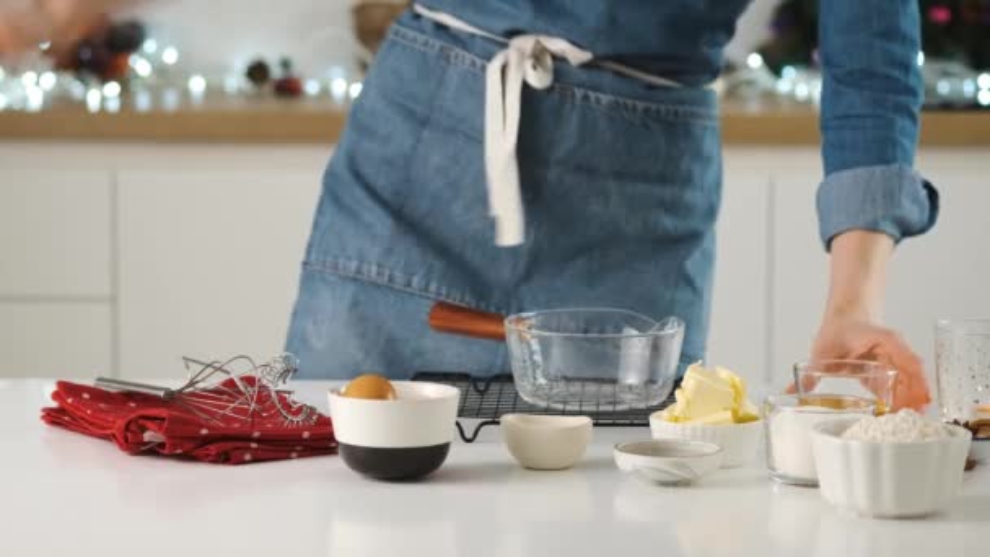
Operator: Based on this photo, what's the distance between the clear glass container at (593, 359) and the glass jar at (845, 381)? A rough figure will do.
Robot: around 26 cm
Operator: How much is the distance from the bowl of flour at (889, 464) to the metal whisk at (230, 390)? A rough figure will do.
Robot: around 66 cm
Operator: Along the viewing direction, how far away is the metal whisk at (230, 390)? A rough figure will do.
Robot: around 211 cm
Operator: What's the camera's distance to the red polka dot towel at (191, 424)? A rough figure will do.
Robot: around 192 cm
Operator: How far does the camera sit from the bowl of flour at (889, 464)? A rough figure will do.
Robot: around 172 cm
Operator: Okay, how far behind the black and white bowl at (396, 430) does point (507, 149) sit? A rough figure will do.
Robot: around 65 cm
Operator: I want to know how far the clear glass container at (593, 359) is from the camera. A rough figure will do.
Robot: around 207 cm
